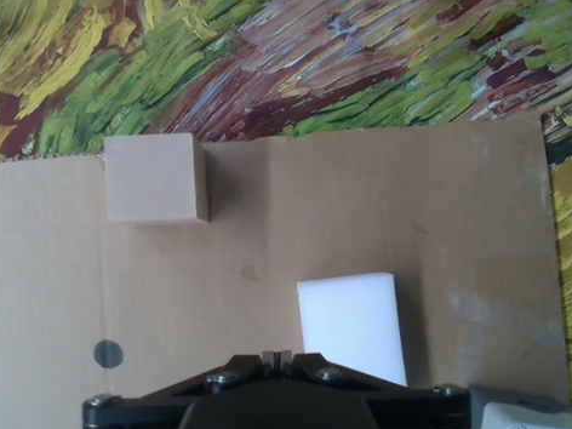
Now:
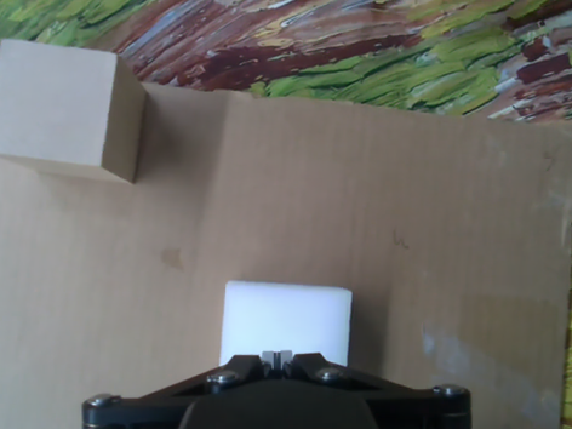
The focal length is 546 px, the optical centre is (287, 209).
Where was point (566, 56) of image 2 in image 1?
[522, 61]
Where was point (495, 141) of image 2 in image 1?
[478, 137]
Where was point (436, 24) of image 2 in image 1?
[417, 55]
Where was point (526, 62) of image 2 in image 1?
[492, 71]
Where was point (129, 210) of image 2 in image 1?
[209, 243]
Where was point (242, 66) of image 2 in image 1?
[273, 115]
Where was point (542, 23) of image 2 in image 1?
[499, 39]
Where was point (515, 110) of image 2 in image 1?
[490, 111]
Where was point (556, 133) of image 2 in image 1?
[524, 123]
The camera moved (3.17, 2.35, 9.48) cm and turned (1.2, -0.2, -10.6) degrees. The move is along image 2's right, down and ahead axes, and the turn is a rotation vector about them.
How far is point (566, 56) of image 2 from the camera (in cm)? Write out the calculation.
Same point in image 1: (522, 61)
Lens distortion: small
With the camera's turn undone = (522, 61) rotated by (-1.2, 0.2, 10.6) degrees = (545, 119)
Shift in y = 119 − 56 = 63 px
Pixels from centre = 119 − 209 = -90 px
Depth = (focal length × move down − pixels from centre × move ahead) ÷ shift = (546 × 2.35 − (-90) × 9.48) ÷ 63 = (1283.1 − (-853.2)) ÷ 63 = 2136.3 ÷ 63 = 33.9 cm
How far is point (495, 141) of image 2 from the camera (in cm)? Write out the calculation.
Same point in image 1: (478, 137)
Lens distortion: small
With the camera's turn undone = (478, 137) rotated by (-1.2, 0.2, 10.6) degrees = (489, 185)
Shift in y = 185 − 141 = 44 px
Pixels from centre = 185 − 209 = -24 px
Depth = (focal length × move down − pixels from centre × move ahead) ÷ shift = (546 × 2.35 − (-24) × 9.48) ÷ 44 = (1283.1 − (-227.52)) ÷ 44 = 1510.62 ÷ 44 = 34.3 cm
